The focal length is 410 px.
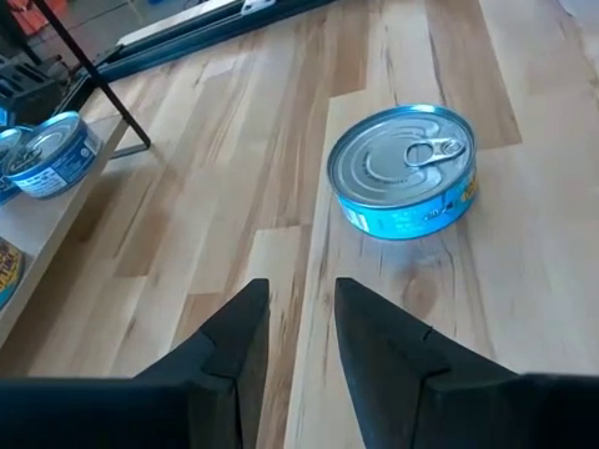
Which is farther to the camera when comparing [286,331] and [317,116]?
[317,116]

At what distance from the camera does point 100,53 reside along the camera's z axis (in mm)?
683

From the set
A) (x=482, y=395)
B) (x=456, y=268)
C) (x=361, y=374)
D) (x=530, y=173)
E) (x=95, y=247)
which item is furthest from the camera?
(x=95, y=247)

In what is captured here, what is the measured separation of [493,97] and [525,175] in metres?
0.078

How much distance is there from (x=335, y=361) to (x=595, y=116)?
0.692 feet

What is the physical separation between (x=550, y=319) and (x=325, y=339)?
106mm

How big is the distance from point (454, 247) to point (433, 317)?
4.4 centimetres

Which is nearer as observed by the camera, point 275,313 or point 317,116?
point 275,313

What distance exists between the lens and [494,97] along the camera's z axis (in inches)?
11.51

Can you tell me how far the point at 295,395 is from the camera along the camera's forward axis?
0.679 feet

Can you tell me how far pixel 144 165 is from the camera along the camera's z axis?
0.414 meters

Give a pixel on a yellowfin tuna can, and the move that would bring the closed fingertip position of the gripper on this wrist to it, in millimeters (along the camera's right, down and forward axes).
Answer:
(403, 168), offset (57, -51, 124)

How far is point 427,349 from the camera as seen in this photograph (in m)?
0.068

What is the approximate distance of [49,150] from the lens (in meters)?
0.335

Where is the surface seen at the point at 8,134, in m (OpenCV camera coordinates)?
(-0.301, -0.094, 0.394)

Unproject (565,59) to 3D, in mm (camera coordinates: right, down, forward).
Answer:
(183, -114, 291)

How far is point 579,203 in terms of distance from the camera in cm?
22.0

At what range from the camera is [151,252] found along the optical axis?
12.62 inches
